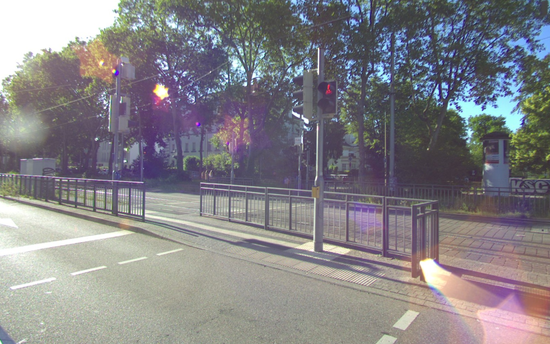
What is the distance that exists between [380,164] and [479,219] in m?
36.5

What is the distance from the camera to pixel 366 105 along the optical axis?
24.3m

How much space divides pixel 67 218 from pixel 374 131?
131 feet

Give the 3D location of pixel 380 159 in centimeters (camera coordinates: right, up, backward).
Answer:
(1411, 172, -4622)

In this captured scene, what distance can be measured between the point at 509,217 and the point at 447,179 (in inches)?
418

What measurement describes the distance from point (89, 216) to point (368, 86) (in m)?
20.0

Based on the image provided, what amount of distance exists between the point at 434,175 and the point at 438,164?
3.53 ft

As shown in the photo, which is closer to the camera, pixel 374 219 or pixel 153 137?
pixel 374 219

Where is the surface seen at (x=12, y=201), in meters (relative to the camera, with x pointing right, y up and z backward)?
(-11.03, -1.23, -13.59)

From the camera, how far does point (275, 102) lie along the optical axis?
33.6 meters

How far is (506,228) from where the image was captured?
902cm

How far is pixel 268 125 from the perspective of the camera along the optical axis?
33167 mm

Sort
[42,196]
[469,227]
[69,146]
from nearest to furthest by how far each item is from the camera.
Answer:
[469,227]
[42,196]
[69,146]

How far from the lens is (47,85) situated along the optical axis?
38.3 metres

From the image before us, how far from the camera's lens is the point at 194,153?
6439 cm

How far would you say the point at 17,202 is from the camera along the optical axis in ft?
43.0

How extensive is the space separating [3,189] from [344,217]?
15730mm

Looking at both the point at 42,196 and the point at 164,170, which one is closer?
the point at 42,196

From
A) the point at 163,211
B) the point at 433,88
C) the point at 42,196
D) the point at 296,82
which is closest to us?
the point at 296,82

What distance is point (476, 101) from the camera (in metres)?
24.1

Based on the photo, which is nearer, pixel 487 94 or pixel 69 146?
pixel 487 94

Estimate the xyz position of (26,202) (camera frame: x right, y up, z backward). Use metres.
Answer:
(-9.55, -1.15, -12.43)

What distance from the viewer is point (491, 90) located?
2005cm
